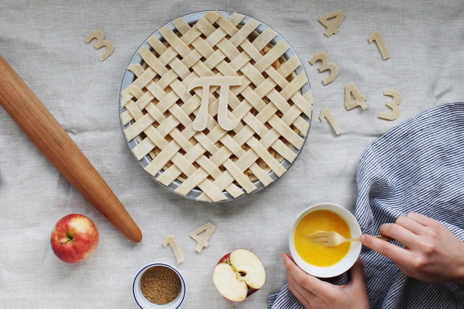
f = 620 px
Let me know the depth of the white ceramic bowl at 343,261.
The distance between the camera and the white ceramic bowl at 343,261 comes out to 83.7 cm.
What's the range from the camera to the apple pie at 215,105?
In camera coordinates, the apple pie at 215,105 has a depth of 83.2 cm.
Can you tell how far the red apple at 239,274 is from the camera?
The distance between the lens and the red apple at 239,274 is 84.7 cm.
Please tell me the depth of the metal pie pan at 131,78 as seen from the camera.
Looking through the camera, the metal pie pan at 131,78 is about 84.0 cm away.
